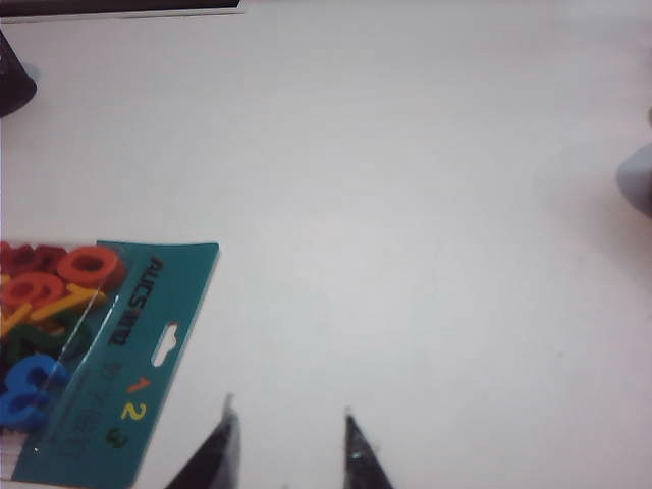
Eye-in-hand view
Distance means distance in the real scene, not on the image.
How long would a straight line from the point at 403,155 to the point at 427,449 be? Answer: Approximately 19.6 centimeters.
Tell me the distance between the camera and the point at 14,63. Answer: Close to 38.8 centimeters.
Estimate depth: the point at 106,468. Answer: 18.3 centimeters or so.
Could you check which is nearer to the camera, the point at 306,255 or the point at 577,421? Answer: The point at 577,421 is closest.
